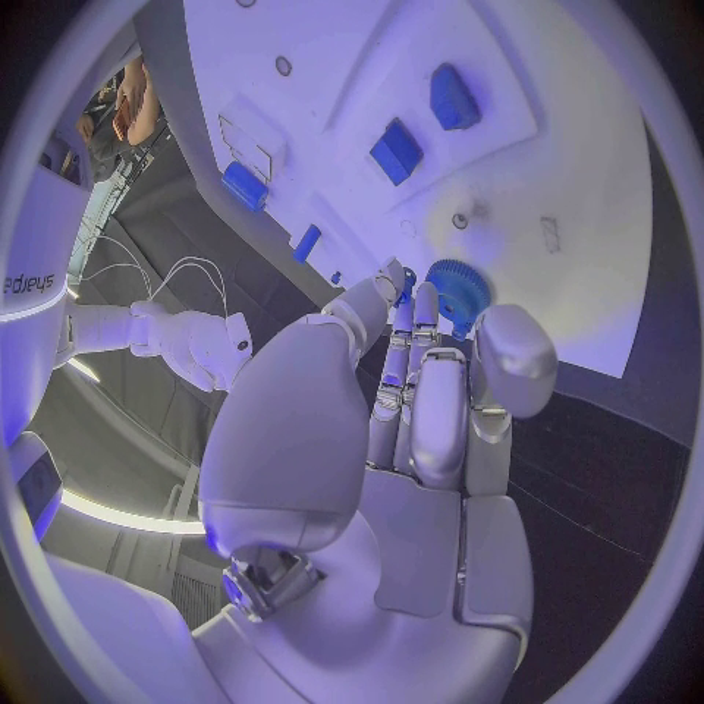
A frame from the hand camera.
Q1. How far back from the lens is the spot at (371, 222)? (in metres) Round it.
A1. 0.16 m

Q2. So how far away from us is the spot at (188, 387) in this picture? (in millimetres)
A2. 1040 mm

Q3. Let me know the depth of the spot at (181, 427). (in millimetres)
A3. 1000 mm

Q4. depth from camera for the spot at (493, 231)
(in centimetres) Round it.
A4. 10 cm

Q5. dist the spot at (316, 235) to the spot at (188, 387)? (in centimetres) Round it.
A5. 137 cm

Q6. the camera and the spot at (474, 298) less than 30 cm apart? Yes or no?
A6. yes

